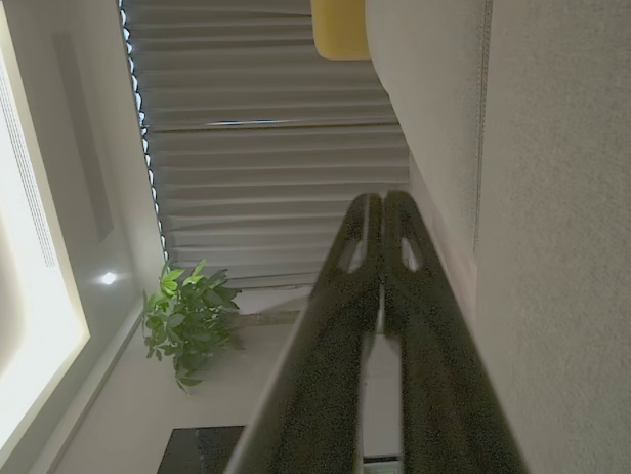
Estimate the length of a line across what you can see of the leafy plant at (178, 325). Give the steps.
True span ~ 61.3 cm
Edges: (143, 327), (236, 324)
Span in pixels = sqrt((236 - 143)**2 + (327 - 324)**2) = 93 px
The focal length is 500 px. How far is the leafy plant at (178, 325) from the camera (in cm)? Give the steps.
Distance from the camera = focal length * true span / span in pixels = 500 * 61.3 / 93 = 329.6 cm
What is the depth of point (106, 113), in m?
3.797
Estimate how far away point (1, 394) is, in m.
2.834
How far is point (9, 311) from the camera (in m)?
2.886
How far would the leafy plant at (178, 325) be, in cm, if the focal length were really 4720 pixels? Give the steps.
Distance from the camera = focal length * true span / span in pixels = 4720 * 61.3 / 93 = 3111.1 cm
